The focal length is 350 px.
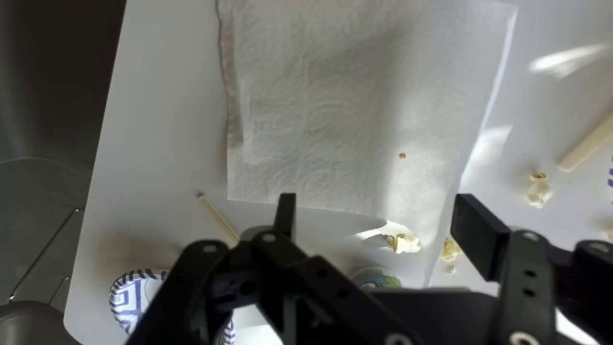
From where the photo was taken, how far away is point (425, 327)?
0.272 feet

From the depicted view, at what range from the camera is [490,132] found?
0.854 ft

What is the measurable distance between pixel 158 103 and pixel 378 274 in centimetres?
25.6

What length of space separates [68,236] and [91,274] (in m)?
1.416

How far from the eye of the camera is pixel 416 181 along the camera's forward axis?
0.292m

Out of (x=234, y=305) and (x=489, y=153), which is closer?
(x=234, y=305)

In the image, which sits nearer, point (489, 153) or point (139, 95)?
point (489, 153)

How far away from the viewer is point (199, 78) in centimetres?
28.6

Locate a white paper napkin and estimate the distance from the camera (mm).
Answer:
(325, 110), 278 mm

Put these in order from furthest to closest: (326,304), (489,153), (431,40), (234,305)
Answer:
(489,153)
(431,40)
(234,305)
(326,304)

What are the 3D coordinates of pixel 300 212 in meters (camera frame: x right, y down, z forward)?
(-0.008, 0.037, 0.332)

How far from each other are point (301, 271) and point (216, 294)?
30mm

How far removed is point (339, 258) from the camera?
1.148 feet

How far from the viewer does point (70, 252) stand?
1.660 m

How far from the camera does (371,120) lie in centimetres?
27.3

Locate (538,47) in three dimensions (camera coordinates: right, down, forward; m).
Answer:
(0.148, -0.082, 0.227)

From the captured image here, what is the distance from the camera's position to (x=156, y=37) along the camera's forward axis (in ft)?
0.905

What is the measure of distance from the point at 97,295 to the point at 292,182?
13.65 inches
